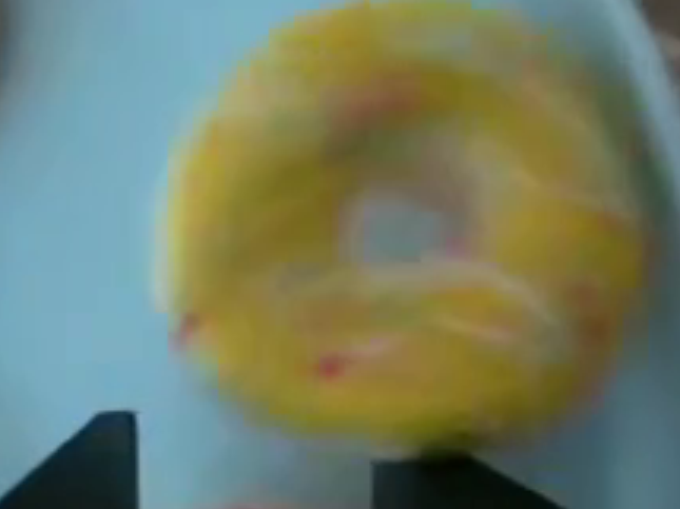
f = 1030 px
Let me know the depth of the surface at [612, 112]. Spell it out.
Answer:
four inches
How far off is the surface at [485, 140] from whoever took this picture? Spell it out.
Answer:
four inches
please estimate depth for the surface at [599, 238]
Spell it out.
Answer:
four inches
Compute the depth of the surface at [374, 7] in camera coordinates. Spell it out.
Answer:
four inches
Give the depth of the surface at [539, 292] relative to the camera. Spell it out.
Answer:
four inches
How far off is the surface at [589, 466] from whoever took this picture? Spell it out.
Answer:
four inches
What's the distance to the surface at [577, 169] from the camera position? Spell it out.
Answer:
four inches
